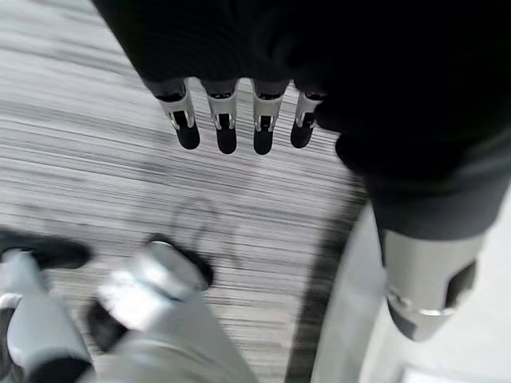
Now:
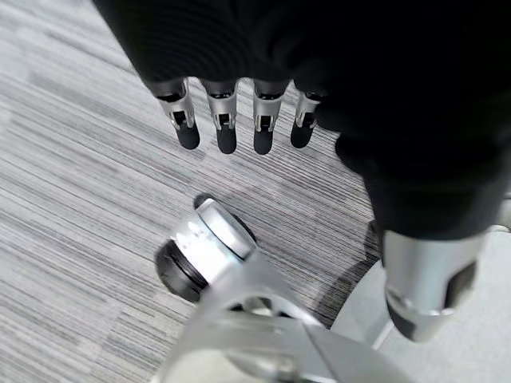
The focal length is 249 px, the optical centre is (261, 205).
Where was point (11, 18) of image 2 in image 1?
out of view
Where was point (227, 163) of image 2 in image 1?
hidden
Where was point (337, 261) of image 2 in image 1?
[322, 212]
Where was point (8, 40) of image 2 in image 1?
out of view
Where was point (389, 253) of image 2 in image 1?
on the gripper
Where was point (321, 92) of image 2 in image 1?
on the gripper
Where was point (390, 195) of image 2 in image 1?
on the gripper
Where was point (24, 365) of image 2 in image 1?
out of view
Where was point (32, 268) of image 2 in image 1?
hidden
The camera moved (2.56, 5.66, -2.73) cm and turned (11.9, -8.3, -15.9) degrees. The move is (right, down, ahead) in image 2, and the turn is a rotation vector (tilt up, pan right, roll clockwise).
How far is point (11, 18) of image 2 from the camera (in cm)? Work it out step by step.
Same point in image 1: out of view, so can't triangulate
Estimated depth: about 62.3 cm
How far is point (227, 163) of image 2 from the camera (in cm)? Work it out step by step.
Same point in image 1: hidden, so can't triangulate
Estimated depth: about 59.0 cm
